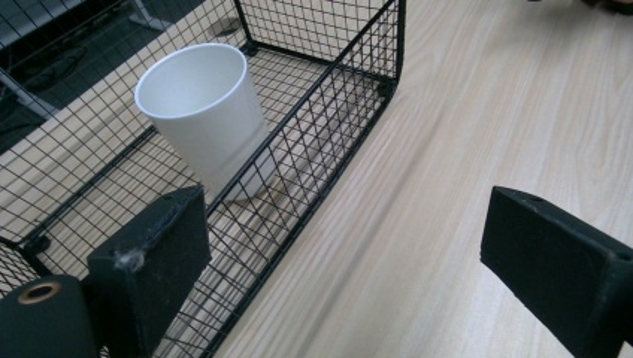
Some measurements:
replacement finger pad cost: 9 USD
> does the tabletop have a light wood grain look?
Yes, the tabletop has a light wood grain.
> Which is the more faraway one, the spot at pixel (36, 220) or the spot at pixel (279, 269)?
Probably the spot at pixel (36, 220).
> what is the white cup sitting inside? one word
Basket
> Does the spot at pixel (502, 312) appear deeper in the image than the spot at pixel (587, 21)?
no
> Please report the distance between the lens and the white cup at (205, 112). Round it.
It's about 0.18m away.
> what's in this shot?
A white cup sits in a black wire basket on a light wood table, with dark gripper fingers at the left and right edges.
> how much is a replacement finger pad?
A replacement finger pad costs 9 USD.
